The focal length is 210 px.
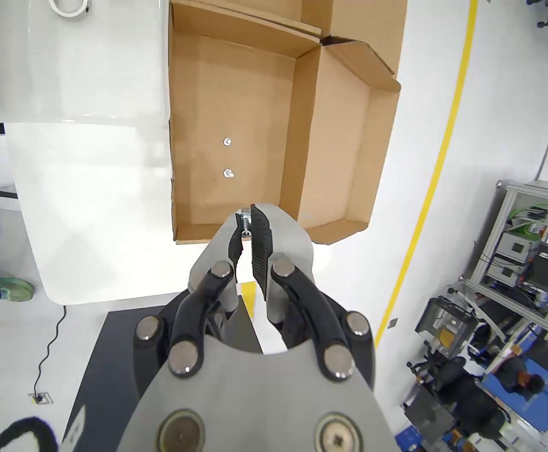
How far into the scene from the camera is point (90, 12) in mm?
246

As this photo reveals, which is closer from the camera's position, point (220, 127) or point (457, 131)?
point (220, 127)

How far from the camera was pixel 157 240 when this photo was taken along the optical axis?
377mm

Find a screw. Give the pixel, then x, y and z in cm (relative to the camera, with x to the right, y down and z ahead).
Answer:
[245, 222], at (-1.2, 0.3, 12.8)

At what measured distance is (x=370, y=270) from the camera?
67.57 inches

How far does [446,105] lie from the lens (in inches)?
55.86

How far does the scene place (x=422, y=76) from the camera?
1.275 meters

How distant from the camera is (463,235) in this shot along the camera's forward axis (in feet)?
6.703

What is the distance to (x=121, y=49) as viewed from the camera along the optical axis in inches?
10.71

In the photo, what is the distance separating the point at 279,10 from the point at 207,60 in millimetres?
151

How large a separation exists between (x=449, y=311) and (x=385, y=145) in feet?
8.734

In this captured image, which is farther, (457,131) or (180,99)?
(457,131)

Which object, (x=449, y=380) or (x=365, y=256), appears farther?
(x=449, y=380)

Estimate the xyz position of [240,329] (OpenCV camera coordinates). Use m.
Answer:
(-0.125, 0.570, 1.045)

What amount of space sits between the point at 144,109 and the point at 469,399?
4044mm

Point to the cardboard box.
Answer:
(257, 93)

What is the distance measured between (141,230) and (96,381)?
799 mm

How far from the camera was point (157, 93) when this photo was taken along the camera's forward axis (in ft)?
0.995

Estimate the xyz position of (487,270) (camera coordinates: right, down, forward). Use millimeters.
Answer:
(2534, 588, 2127)
